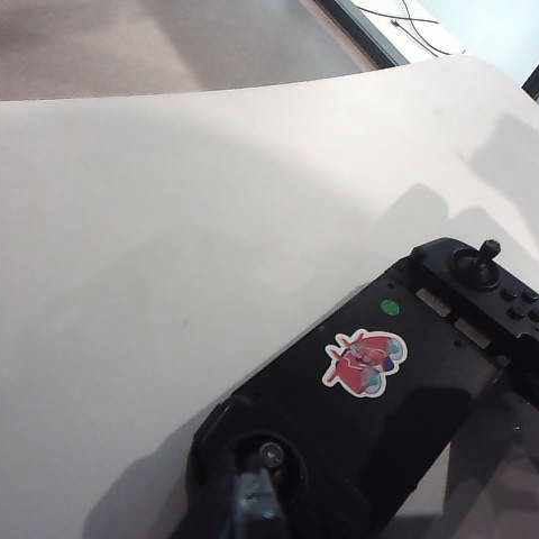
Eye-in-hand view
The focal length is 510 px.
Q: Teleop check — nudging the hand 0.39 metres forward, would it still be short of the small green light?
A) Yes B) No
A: B
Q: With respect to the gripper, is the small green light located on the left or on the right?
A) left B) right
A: B
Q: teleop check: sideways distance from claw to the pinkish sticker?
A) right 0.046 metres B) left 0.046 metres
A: A
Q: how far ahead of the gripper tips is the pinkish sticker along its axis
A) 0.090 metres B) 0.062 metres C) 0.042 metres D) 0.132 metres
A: D
